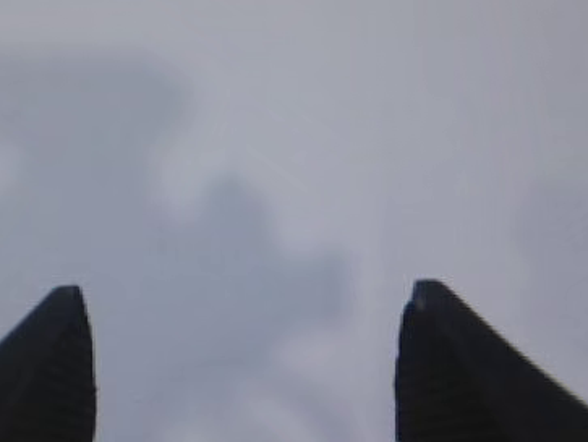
Of the point at <36, 423> and the point at <154, 352>, the shallower in depth is the point at <36, 423>.
Of the point at <302, 162> and the point at <417, 381>, the one in front from the camera's view is the point at <417, 381>.
Relative to the camera, the point at <114, 125> sits at a depth of 12.0 inches.
The distance from the camera to the point at <279, 308> is 11.8 inches.
The point at <368, 256> is at a depth of 12.1 inches.
